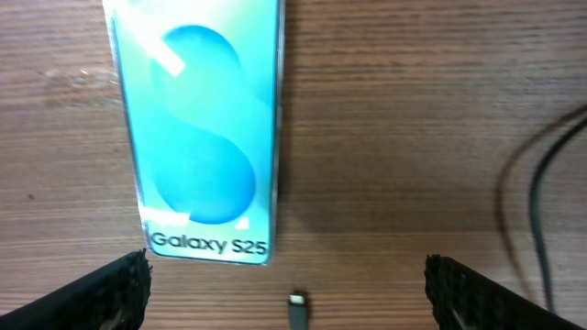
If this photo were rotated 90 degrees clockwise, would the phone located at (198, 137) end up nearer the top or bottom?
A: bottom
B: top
B
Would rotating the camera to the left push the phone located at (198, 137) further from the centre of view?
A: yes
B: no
B
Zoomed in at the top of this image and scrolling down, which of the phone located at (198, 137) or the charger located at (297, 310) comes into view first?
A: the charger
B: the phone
B
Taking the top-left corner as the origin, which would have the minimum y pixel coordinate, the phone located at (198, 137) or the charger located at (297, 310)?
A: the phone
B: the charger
A
